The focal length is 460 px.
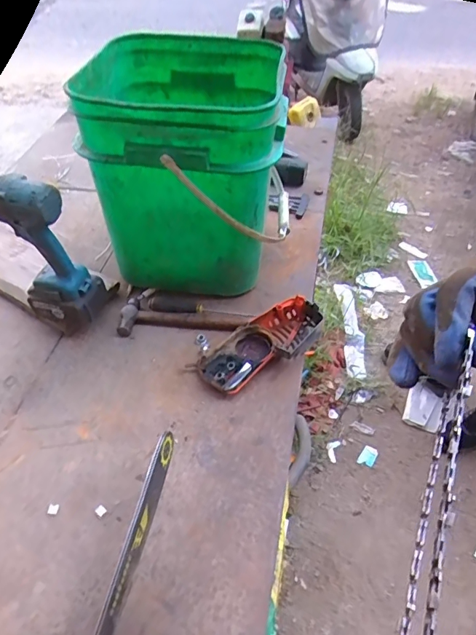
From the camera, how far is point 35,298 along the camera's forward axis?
76.2 cm

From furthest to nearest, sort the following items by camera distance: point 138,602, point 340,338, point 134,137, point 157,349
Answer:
point 340,338
point 157,349
point 134,137
point 138,602

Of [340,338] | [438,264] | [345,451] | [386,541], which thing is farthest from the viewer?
[438,264]

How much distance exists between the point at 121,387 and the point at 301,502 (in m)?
0.912

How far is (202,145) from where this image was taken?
64.0 centimetres

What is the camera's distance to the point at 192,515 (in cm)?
58.9

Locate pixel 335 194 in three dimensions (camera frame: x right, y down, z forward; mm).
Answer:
(594, -749, 2798)

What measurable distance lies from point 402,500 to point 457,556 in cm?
20.1

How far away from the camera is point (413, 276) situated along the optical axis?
2.287 metres

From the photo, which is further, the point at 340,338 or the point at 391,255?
the point at 391,255

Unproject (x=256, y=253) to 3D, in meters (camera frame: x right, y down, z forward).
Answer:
(0.033, -0.113, 0.810)

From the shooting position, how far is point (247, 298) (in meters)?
0.858

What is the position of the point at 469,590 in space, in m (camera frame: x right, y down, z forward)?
(0.636, 0.750, 1.268)

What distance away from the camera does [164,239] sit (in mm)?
764

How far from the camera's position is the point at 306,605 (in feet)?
4.060

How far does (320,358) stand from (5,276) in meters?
1.145

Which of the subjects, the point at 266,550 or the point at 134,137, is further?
the point at 134,137

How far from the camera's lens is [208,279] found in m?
0.820

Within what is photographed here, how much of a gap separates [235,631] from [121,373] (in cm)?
39.8

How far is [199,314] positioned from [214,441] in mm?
237

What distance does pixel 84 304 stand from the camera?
74.8cm

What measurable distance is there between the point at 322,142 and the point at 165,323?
840 millimetres

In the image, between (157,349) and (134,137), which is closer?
(134,137)
